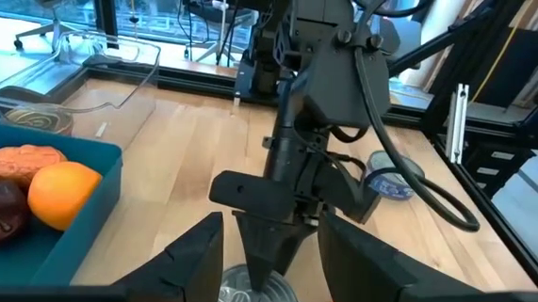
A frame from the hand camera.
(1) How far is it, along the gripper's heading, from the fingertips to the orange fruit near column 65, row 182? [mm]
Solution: The gripper's remaining advance to be level with the orange fruit near column 65, row 182 is 194 millimeters.
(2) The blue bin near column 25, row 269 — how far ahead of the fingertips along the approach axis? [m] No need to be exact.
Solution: Ignoring sideways offset, the blue bin near column 25, row 269 is ahead of the fingertips along the approach axis by 0.15 meters.
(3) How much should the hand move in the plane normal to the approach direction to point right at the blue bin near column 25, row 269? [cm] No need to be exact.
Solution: In the gripper frame, pointing the fingers straight at the blue bin near column 25, row 269 calls for a shift of 22 centimeters to the left and 14 centimeters down.
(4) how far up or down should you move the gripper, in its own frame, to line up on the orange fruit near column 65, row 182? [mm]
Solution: The up/down move of the end effector in its own frame that lines it up with the orange fruit near column 65, row 182 is 61 millimeters down.
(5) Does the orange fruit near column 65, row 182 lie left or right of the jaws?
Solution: Relative to my fingers, the orange fruit near column 65, row 182 is on my left.
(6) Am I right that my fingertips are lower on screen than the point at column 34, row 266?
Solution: No.
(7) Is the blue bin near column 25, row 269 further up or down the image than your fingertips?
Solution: In the image, the blue bin near column 25, row 269 appears further down.
